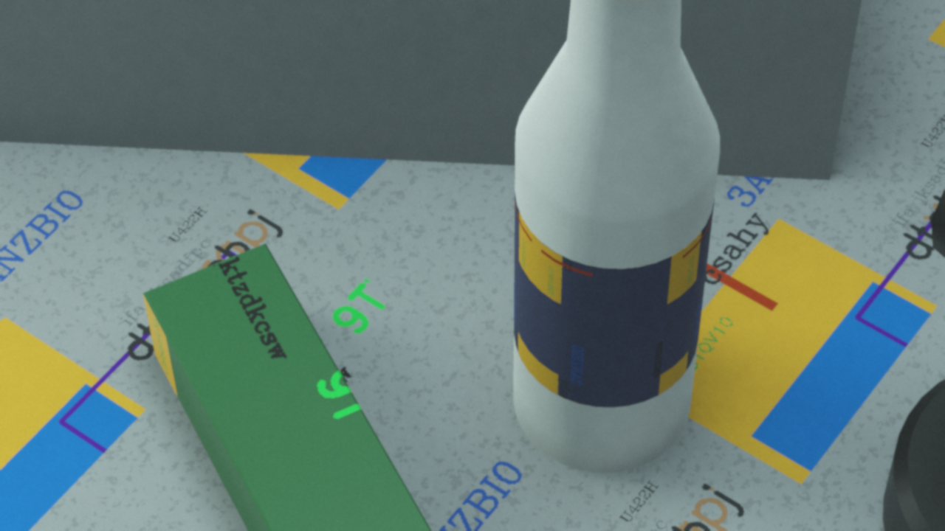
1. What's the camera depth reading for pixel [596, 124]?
It's about 0.681 m away.
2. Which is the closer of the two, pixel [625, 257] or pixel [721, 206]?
Going with pixel [625, 257].
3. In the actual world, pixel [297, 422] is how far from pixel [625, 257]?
About 0.131 m apart.
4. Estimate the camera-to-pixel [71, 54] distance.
Pixel [71, 54] sits about 0.852 m away.
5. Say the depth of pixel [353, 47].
It's 0.839 m away.
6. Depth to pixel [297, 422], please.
0.776 m, roughly.
